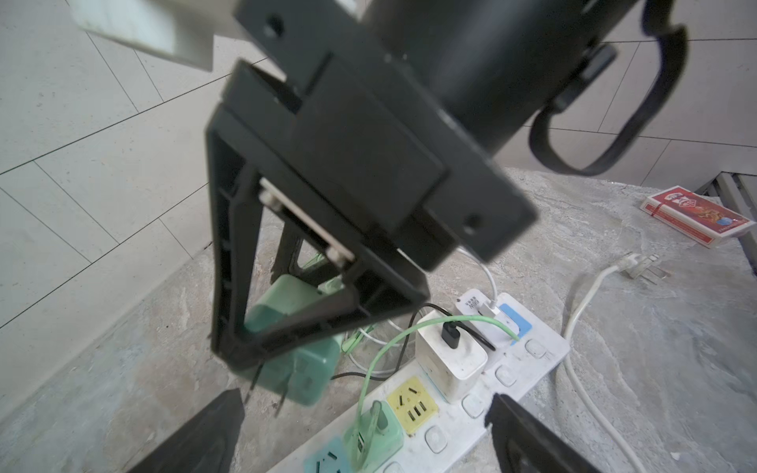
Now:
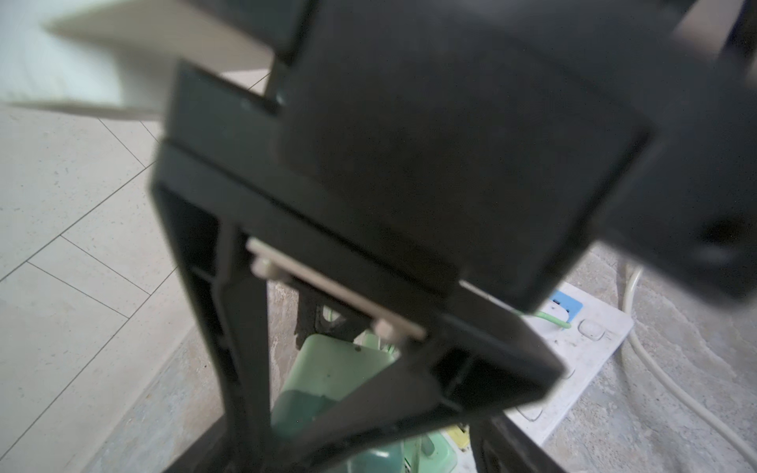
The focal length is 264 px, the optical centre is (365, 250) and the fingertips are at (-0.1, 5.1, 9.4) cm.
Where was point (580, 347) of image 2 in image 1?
[524, 361]
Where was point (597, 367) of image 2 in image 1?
[534, 381]
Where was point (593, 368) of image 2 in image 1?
[531, 381]
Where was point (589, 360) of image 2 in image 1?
[529, 374]
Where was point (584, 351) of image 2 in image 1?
[527, 365]
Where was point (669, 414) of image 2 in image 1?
[584, 429]
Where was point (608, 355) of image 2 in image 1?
[545, 372]
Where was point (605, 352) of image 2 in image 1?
[543, 369]
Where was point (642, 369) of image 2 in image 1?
[570, 389]
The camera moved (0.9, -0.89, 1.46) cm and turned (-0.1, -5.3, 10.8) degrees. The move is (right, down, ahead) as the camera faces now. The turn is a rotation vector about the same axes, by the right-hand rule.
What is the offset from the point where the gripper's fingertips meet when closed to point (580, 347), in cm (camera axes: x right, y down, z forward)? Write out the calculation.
Match in image 1: (524, 361)
Lens distortion: small, but non-square pixels can throw off triangulation
Estimated depth: about 21.8 cm
Right of the camera: about 17.8 cm
Down from the camera: about 7.4 cm
Offset = (right, down, depth) - fingertips = (17.8, 7.4, 21.8) - (-0.1, 5.1, 9.4) = (17.9, 2.3, 12.4) cm
Between the fingers? no
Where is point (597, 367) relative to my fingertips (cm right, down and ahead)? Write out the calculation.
Match in image 1: (534, 381)
Lens distortion: small, but non-square pixels can throw off triangulation
Estimated depth: about 20.7 cm
Right of the camera: about 18.3 cm
Down from the camera: about 8.6 cm
Offset = (right, down, depth) - fingertips = (18.3, 8.6, 20.7) - (-0.1, 5.1, 9.4) = (18.4, 3.5, 11.3) cm
Between the fingers? no
